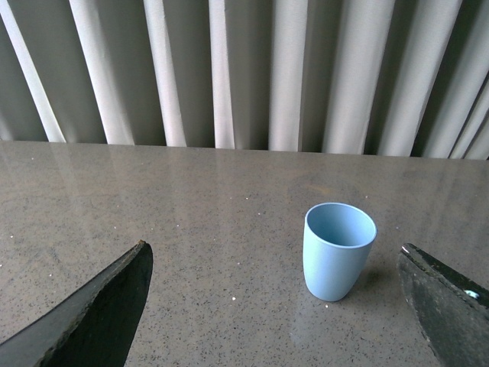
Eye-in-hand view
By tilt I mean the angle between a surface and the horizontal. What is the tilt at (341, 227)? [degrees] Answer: 84°
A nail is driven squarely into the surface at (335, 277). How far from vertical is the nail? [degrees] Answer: 81°
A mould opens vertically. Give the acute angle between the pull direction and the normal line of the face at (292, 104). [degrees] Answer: 81°
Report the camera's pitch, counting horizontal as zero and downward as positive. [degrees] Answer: 31°
